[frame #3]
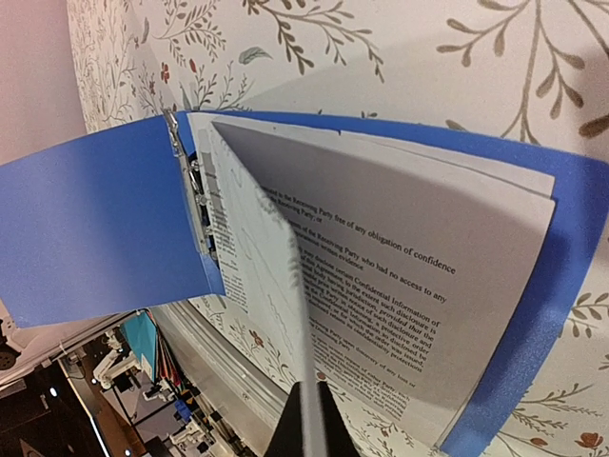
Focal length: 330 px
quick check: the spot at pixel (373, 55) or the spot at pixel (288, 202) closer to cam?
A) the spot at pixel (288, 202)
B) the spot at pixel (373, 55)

B

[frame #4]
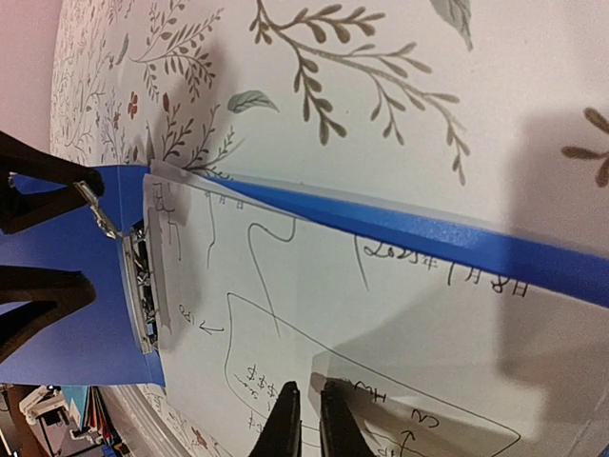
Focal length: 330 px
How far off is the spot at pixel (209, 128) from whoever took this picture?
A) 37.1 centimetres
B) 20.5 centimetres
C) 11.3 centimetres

C

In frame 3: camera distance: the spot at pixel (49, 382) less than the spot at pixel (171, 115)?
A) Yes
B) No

B

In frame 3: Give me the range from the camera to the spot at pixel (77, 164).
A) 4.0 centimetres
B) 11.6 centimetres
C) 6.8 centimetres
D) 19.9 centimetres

D

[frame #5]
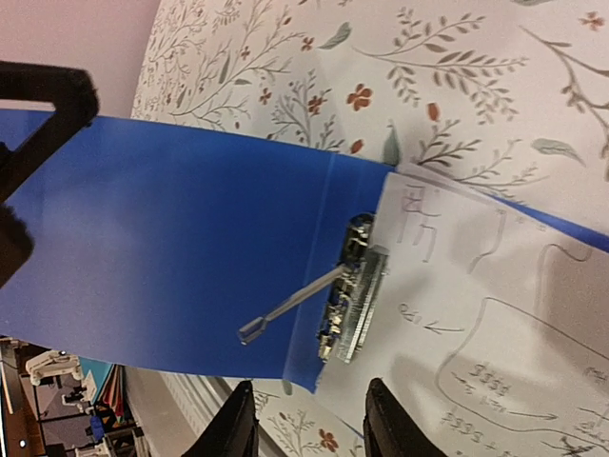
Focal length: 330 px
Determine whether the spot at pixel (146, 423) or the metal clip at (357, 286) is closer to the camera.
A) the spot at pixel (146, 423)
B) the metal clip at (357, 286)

B

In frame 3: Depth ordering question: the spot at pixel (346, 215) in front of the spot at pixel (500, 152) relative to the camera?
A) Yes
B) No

B

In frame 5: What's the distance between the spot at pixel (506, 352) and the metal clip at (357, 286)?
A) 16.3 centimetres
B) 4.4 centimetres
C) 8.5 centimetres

C

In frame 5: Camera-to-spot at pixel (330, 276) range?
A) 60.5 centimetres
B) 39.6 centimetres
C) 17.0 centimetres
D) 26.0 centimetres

C

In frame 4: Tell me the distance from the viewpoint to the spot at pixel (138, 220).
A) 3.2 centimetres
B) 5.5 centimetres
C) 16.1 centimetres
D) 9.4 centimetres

C

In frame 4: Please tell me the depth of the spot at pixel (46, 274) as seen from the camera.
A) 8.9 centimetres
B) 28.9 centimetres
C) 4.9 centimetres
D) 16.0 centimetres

A

